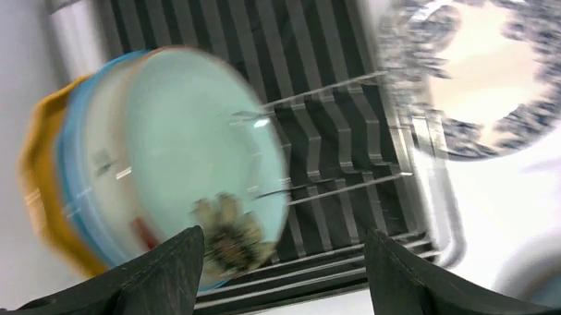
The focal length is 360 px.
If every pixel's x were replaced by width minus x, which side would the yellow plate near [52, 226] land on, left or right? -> right
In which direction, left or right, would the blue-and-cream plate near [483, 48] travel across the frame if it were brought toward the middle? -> left
